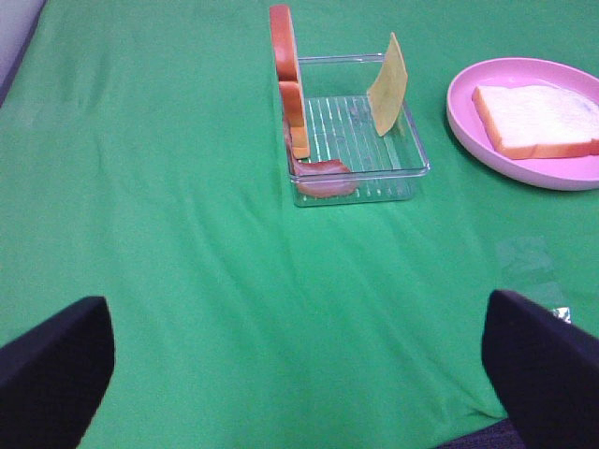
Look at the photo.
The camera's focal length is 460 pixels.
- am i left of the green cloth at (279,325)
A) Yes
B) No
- B) No
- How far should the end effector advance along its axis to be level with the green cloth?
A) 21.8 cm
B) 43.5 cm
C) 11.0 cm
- A) 21.8 cm
